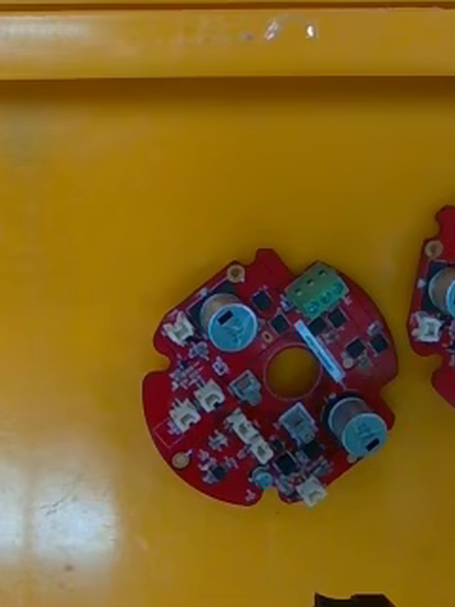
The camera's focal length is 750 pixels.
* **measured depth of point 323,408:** 27.3 cm
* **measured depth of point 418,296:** 26.2 cm
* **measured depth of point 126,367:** 26.6 cm
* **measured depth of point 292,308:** 25.7 cm
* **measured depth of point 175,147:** 24.0 cm
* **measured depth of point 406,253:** 26.3 cm
